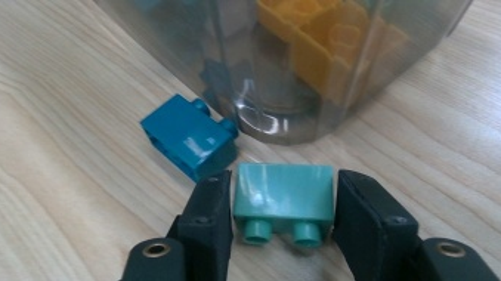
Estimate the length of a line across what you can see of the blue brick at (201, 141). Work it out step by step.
Real size: about 3.4 cm
Edge pixels: (163, 103), (226, 166)
Apparent size = sqrt((226 - 163)^2 + (166 - 103)^2) = 89 px
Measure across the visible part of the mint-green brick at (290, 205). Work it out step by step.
Real size: about 2.7 cm
Edge pixels: (234, 203), (335, 207)
Apparent size = sqrt((335 - 234)^2 + (207 - 203)^2) = 101 px
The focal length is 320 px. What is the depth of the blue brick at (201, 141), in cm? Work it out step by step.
Distance from the camera = focal length * real size / apparent size = 320 * 3.4 / 89 = 12.2 cm
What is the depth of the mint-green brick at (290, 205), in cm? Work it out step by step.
Distance from the camera = focal length * real size / apparent size = 320 * 2.7 / 101 = 8.6 cm
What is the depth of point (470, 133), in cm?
12.6
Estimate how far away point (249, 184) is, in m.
0.09
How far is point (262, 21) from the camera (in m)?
0.07
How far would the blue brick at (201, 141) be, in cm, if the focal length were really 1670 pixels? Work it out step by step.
Distance from the camera = focal length * real size / apparent size = 1670 * 3.4 / 89 = 63.8 cm
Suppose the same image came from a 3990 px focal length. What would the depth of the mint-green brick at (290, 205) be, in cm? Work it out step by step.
Distance from the camera = focal length * real size / apparent size = 3990 * 2.7 / 101 = 106.7 cm
